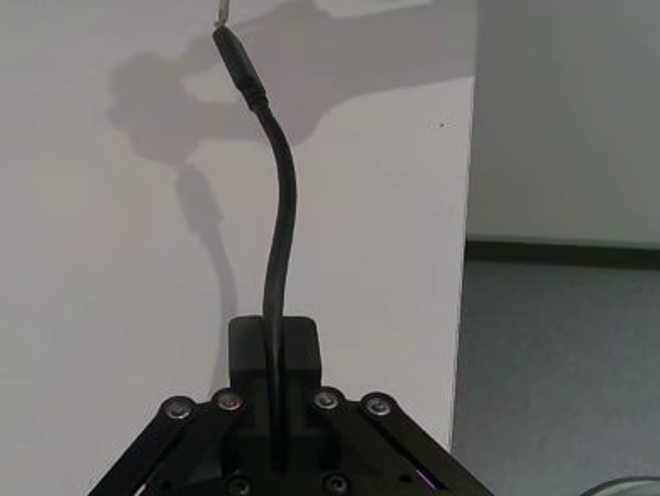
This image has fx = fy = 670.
### Determine whether the point at (193, 124) is located at a distance greater than 10 inches from the camera. (Y/N)
Y

### What distance is the point at (48, 273) from the camera at? [inches]
10

### How far is the point at (572, 11) from where the picture was taken? [inches]
32

### What is the depth separation between the point at (107, 402) and the point at (608, 261), the farther of the two? [inches]
39

### depth check: the point at (347, 342) beyond the point at (532, 90)? (Y/N)
N

